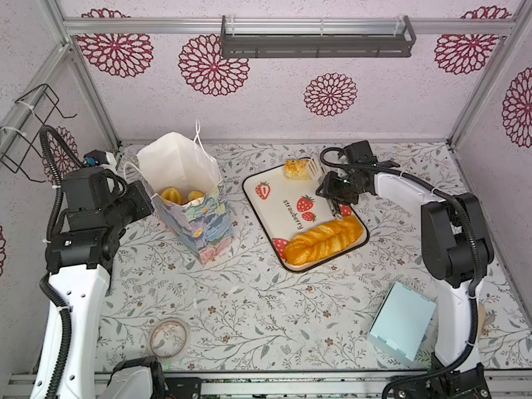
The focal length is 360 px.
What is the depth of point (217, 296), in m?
0.901
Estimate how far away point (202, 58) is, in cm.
103.8
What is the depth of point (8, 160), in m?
0.722
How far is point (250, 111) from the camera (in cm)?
120.1
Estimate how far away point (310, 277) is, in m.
0.936
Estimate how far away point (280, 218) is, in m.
1.044
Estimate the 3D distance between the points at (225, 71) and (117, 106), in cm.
38.0
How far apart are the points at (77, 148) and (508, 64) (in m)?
1.262
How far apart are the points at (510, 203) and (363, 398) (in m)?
0.669
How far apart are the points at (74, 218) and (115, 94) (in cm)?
70.1
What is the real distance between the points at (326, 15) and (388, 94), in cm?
34.9
